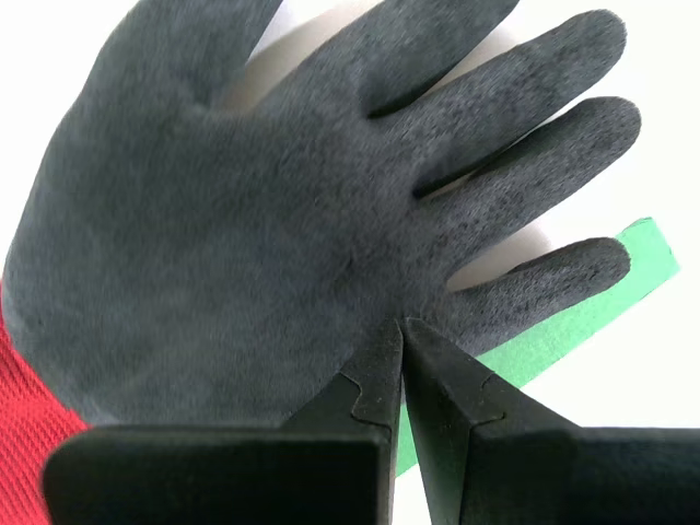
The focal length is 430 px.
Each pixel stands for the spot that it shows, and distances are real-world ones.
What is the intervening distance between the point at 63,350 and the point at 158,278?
0.120 ft

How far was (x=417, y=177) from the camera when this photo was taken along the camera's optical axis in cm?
11.9

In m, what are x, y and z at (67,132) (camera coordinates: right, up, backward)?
(-0.075, 0.034, -0.112)

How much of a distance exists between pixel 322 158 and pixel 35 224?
83mm

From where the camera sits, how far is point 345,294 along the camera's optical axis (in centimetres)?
12.4

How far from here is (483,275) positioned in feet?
0.496

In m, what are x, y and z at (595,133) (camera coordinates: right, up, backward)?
(0.068, 0.036, -0.118)

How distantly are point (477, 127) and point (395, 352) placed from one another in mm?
71

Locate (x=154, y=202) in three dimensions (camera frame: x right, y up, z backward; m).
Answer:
(-0.054, 0.017, -0.117)

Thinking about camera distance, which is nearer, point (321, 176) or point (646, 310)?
point (321, 176)

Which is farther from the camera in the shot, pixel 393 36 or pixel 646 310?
pixel 646 310

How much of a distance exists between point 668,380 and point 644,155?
0.084 meters

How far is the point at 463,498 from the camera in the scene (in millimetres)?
61

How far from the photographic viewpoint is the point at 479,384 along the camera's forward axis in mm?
68

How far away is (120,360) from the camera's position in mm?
127

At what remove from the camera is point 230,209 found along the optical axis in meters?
0.117

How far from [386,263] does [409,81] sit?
52 mm

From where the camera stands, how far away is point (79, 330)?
0.412 feet

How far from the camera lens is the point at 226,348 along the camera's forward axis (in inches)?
5.08

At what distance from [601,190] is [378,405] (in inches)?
5.15

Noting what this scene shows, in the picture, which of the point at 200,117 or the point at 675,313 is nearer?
the point at 200,117
